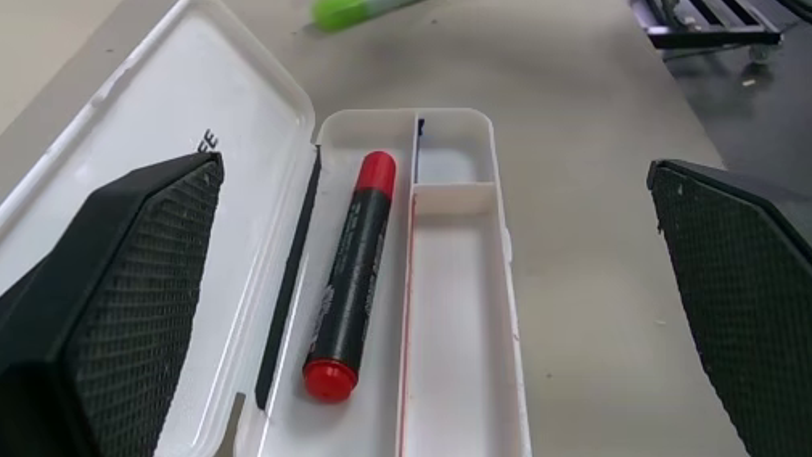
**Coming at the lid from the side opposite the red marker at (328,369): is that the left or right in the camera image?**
Left

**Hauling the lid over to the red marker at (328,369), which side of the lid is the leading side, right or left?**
Right

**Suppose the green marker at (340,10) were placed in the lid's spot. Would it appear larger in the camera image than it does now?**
Yes

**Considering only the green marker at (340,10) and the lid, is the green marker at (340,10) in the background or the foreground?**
The background

